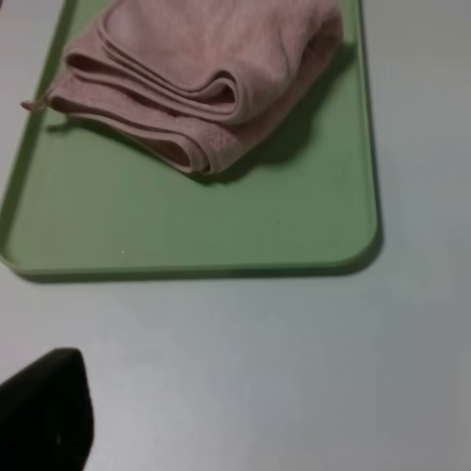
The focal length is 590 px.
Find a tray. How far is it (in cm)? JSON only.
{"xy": [95, 210], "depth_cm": 40.7}
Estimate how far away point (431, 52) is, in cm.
48.7
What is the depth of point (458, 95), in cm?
46.1
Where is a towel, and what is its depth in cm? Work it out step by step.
Location: (195, 78)
Opposite edges: (51, 86), (309, 86)
Size in the image = 309 - 51 = 258 px
Physical size ≈ 18.7 cm
Distance = focal length × physical size / size in the image = 590 × 18.7 / 258 = 42.8 cm
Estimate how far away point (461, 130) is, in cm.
44.2
